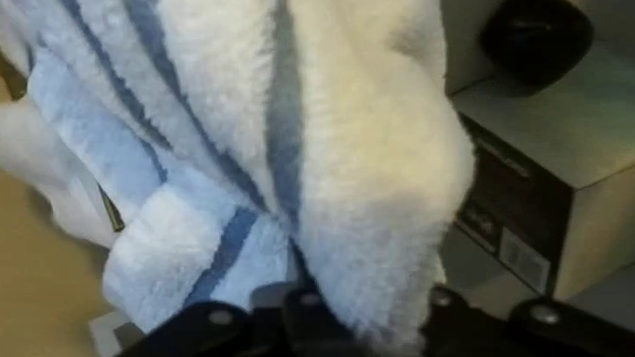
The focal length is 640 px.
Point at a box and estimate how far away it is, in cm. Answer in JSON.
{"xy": [595, 147], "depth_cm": 36.5}
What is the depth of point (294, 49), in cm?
11.8
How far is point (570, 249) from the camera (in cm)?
38.5
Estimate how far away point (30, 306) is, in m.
0.869
